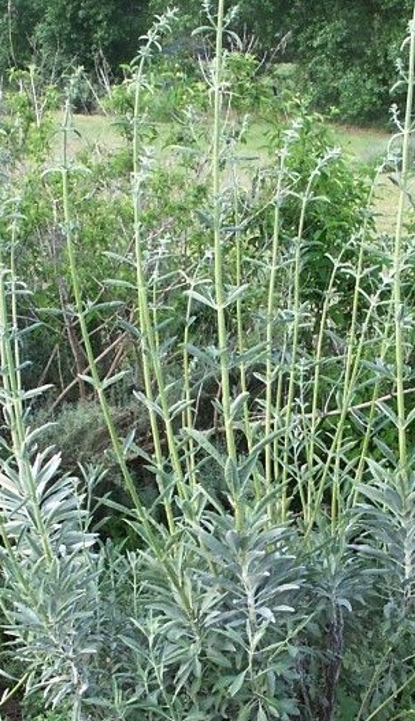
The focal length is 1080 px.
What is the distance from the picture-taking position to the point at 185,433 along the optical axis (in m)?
2.48

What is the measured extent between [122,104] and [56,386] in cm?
128

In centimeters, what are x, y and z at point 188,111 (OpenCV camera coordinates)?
(-7, -95, 407)

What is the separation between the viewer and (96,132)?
18.8 ft

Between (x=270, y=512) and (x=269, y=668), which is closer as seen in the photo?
(x=269, y=668)

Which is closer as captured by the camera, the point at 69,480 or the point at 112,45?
the point at 69,480

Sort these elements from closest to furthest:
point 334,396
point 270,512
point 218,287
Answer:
1. point 218,287
2. point 270,512
3. point 334,396

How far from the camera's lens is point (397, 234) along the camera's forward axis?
2.41m

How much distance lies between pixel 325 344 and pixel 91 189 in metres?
1.19

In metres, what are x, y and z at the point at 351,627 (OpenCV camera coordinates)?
(0.36, 0.67, 2.73)

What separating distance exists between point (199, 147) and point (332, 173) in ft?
2.02

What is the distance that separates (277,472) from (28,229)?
1703mm

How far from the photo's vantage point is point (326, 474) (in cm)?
299

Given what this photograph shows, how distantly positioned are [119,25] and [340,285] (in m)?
28.9

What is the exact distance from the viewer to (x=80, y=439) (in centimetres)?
394

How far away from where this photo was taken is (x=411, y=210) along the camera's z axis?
16.8 feet

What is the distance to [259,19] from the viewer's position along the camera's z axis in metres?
30.2

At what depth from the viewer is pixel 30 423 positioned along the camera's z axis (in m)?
4.01

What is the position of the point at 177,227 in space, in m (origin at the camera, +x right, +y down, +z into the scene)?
(-0.12, -0.54, 4.35)

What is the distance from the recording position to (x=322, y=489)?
2941mm

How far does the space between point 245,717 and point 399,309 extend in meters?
0.97

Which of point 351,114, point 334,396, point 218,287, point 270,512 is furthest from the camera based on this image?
point 351,114

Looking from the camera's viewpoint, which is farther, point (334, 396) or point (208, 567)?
point (334, 396)
